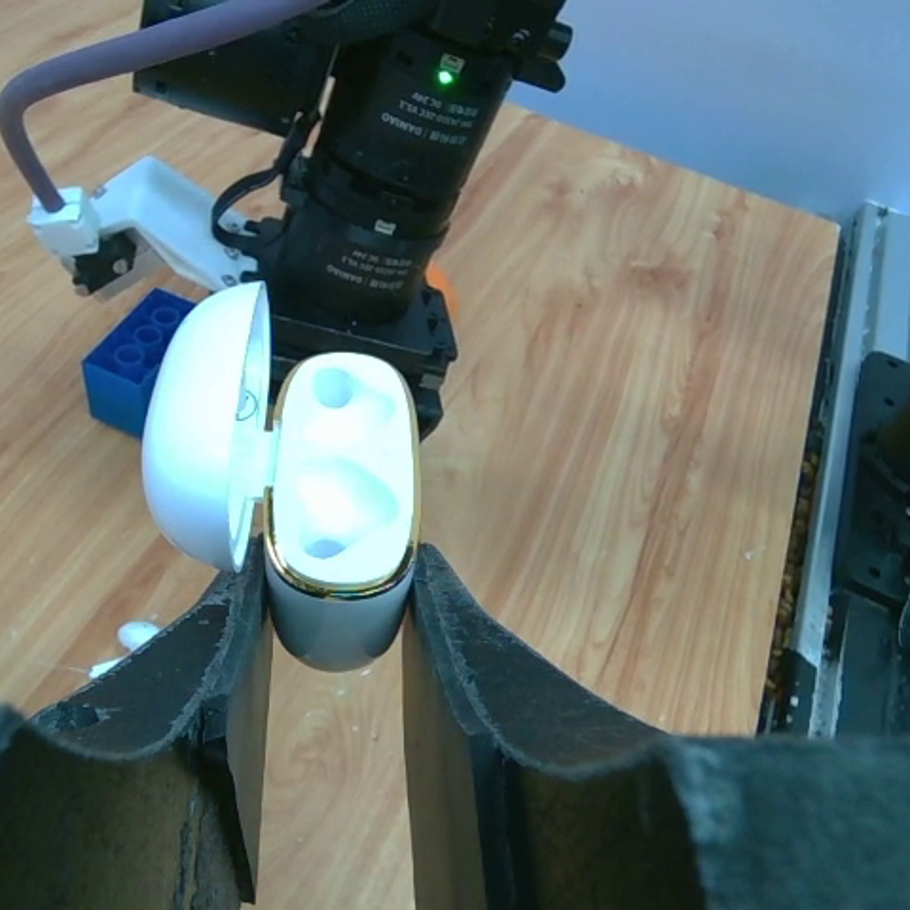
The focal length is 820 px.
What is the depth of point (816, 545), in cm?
42.4
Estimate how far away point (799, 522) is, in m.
0.446
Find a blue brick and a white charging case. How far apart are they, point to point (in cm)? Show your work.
Blue brick: at (126, 359), depth: about 39.1 cm
White charging case: at (321, 459), depth: about 12.4 cm
Difference across the image: about 11.4 cm
Depth difference = 39.1 - 12.4 = 26.7 cm
Total distance = sqrt(difference across the image^2 + depth difference^2) = sqrt(11.4^2 + 26.7^2) = 29.0 cm
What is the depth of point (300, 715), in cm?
33.1
